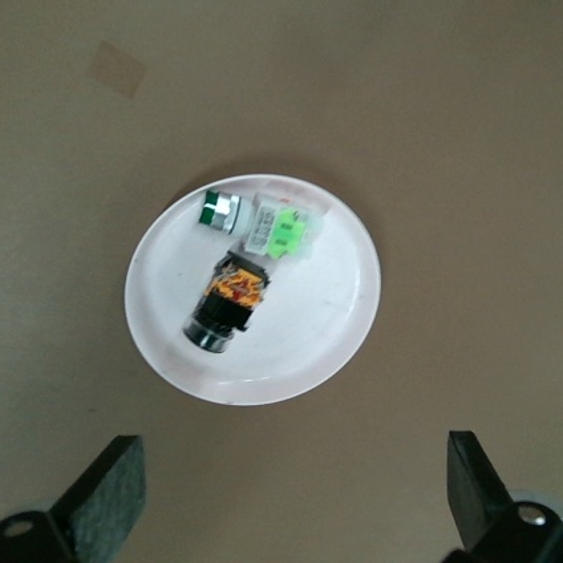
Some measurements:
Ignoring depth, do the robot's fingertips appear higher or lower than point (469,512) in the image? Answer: Higher
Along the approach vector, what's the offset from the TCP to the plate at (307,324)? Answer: 24.8 cm
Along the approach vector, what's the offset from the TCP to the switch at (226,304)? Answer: 19.6 cm
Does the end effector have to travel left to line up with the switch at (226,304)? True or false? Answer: True
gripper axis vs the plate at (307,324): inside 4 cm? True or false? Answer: True
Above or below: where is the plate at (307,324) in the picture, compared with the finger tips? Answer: Above
